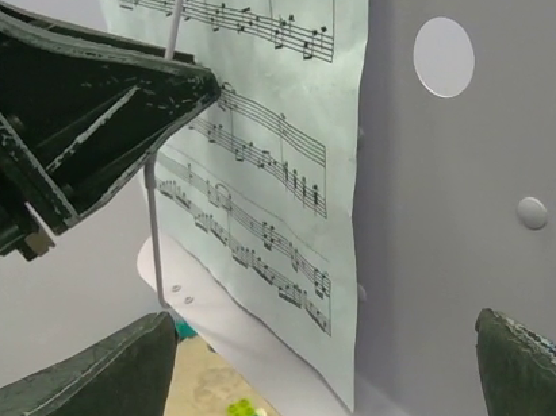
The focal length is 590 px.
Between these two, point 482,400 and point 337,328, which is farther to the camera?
point 337,328

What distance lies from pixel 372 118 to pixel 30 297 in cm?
67.6

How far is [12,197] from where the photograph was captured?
208mm

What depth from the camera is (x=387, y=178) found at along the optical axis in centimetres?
18.7

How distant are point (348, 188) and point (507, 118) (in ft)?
0.198

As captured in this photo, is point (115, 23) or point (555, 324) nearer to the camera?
point (555, 324)

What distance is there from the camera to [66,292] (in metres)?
0.795

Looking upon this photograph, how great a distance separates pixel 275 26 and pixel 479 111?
80 mm

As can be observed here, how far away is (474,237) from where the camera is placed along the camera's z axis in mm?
166

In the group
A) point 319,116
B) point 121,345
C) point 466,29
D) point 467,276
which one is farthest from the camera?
point 319,116

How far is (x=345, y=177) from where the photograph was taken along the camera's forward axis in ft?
0.630

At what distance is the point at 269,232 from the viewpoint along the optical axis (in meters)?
0.243

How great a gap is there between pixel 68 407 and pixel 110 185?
6.07 inches

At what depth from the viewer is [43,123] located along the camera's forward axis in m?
0.214

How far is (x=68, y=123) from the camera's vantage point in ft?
0.721

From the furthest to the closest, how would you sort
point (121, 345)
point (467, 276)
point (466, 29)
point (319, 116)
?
point (319, 116)
point (467, 276)
point (466, 29)
point (121, 345)

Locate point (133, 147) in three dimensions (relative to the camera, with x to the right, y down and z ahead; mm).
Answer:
(-57, -23, 242)

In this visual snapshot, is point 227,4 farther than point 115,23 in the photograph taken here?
No

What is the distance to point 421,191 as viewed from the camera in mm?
177

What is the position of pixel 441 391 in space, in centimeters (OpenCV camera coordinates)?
(5.8, 6.4, 19.8)

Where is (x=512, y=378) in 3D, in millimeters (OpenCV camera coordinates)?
(48, 35, 114)

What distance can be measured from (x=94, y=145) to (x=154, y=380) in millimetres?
124

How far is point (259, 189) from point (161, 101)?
2.03 inches
